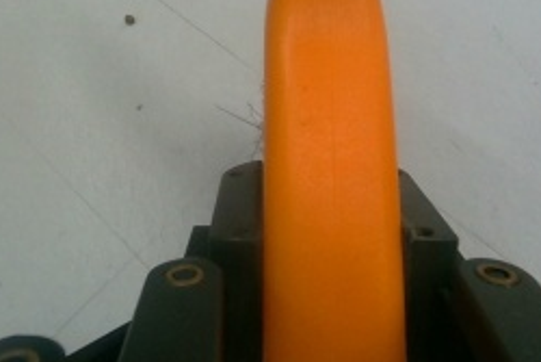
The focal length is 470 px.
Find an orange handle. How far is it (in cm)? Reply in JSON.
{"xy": [332, 228], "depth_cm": 7.4}
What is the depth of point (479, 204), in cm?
18.4
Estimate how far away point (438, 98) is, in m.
0.203
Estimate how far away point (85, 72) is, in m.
0.221
